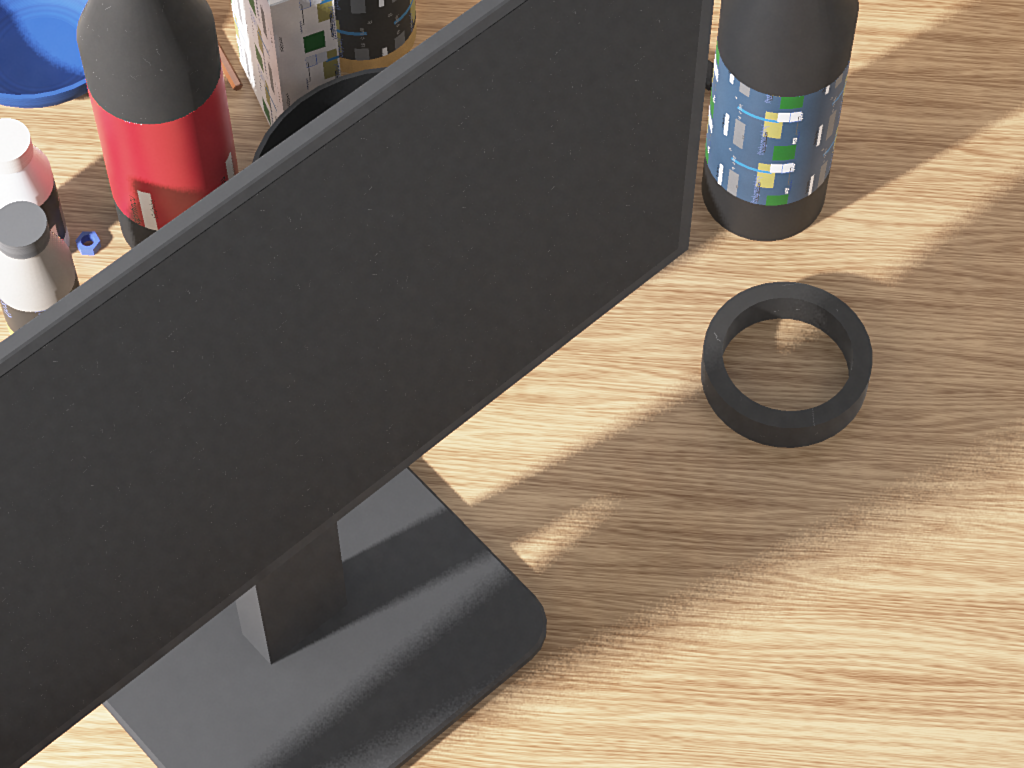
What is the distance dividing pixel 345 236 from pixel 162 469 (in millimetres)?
136

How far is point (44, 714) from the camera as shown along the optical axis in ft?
4.302

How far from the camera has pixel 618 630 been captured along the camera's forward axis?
1519mm

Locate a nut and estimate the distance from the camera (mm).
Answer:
(85, 238), 1642 mm

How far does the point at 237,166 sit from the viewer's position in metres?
1.616

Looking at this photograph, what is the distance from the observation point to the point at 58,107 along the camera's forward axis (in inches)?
66.68

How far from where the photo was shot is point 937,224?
1.650 metres

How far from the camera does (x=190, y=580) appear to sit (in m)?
1.323

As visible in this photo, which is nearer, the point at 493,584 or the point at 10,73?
the point at 493,584

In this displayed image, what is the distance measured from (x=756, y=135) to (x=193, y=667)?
437 millimetres

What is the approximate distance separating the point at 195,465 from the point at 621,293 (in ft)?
1.015

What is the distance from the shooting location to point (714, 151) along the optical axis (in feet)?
5.248

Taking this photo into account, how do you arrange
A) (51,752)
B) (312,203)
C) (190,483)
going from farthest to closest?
(51,752) → (190,483) → (312,203)

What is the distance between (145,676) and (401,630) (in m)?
0.143

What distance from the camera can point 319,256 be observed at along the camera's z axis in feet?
3.891

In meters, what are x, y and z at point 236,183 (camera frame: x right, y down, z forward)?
(-0.112, -0.081, 1.102)

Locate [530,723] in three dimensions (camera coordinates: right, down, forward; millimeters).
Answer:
(10, 186, 1492)
